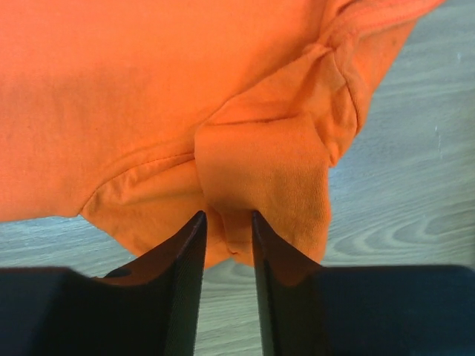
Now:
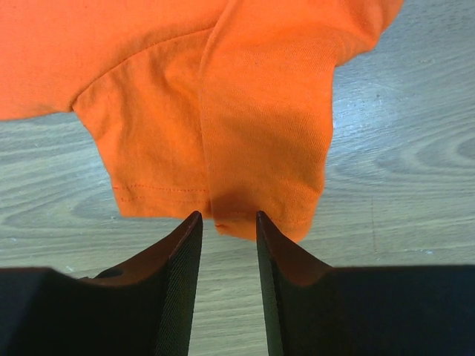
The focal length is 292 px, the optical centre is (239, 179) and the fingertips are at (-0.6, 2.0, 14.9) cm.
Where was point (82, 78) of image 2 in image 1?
[88, 185]
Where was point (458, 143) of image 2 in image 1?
[393, 231]
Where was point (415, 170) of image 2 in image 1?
[364, 252]
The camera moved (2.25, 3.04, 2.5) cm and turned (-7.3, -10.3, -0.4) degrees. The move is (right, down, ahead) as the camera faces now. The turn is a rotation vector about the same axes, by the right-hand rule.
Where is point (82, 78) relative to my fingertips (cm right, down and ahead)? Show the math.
In image 1: (88, 185)
Lens distortion: small
With the camera's turn undone = (88, 185) rotated by (7.3, 10.3, 0.4) degrees = (149, 148)
Disparity in y = 148 - 78 = 70 px
Pixels from centre = 148 - 179 = -31 px
Depth = (focal length * move down - pixels from centre * move ahead) / disparity = (292 * 3.04 - (-31) * 2.5) / 70 = (887.68 - (-77.5)) / 70 = 965.18 / 70 = 13.8 cm
Right of the camera = (x - centre x) * depth / focal length = (82 - 239) * 13.8 / 292 = -7.4 cm
Down from the camera = (y - centre y) * depth / focal length = (78 - 179) * 13.8 / 292 = -4.8 cm
From the fingertips = (right, down, depth) - fingertips = (-7.4, -4.8, 13.8) - (-0.6, 2.0, 14.9) = (-6.8, -6.8, -1.1) cm
Would the fingertips close on that exact spot? no
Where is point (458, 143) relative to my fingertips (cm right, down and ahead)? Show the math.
In image 1: (393, 231)
Lens distortion: small
With the camera's turn undone = (393, 231) rotated by (7.3, 10.3, 0.4) degrees = (464, 199)
Disparity in y = 199 - 143 = 56 px
Pixels from centre = 199 - 179 = 20 px
Depth = (focal length * move down - pixels from centre * move ahead) / disparity = (292 * 3.04 - 20 * 2.5) / 56 = (887.68 - 50) / 56 = 837.68 / 56 = 15.0 cm
Right of the camera ≈ 11.4 cm
Down from the camera ≈ -1.9 cm
From the fingertips = (right, down, depth) - fingertips = (11.4, -1.9, 15.0) - (-0.6, 2.0, 14.9) = (12.0, -3.9, 0.1) cm
Would the fingertips close on that exact spot? no
